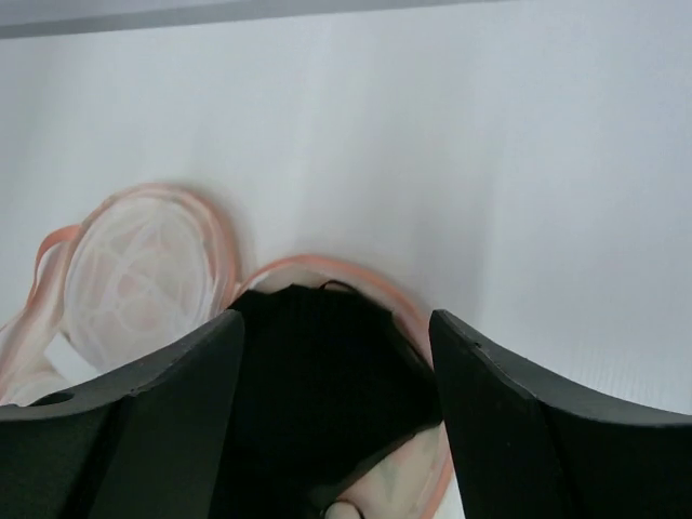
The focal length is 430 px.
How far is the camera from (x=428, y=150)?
293 millimetres

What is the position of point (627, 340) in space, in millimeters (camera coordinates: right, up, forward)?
(159, -43, 237)

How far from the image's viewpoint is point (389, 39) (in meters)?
0.32

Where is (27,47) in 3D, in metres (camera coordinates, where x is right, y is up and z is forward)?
(-0.353, 0.240, 0.465)

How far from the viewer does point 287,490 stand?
27.8 centimetres

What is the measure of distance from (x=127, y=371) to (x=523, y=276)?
0.23 m

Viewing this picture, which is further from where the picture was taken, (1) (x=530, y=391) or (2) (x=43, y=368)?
(2) (x=43, y=368)

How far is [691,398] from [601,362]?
0.04 meters

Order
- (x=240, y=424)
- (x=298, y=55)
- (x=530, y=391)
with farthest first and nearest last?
(x=298, y=55)
(x=240, y=424)
(x=530, y=391)

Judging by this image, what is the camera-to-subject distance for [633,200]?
24.7 cm

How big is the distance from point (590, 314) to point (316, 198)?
0.641 feet

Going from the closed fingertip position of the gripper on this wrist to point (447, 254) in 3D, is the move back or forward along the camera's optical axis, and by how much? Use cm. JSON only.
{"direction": "forward", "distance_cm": 12.9}

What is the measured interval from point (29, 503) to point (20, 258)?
45.4cm

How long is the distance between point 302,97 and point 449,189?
141 millimetres

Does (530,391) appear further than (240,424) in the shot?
No

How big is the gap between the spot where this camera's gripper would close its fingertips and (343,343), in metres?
0.14

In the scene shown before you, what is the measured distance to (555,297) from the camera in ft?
0.83

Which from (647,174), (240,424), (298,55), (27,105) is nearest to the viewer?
(647,174)

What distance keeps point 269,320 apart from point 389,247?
0.321ft

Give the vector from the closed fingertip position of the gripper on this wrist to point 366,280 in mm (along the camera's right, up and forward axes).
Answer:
(17, 8, 140)

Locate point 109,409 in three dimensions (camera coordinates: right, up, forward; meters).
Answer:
(-0.037, -0.023, 0.066)

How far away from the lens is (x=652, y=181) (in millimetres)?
245

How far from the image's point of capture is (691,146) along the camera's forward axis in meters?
0.24

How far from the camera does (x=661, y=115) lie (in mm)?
250

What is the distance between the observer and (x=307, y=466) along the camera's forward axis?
276 millimetres

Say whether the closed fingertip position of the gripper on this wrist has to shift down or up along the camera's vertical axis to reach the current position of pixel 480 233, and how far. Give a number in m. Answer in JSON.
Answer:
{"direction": "up", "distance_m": 0.040}
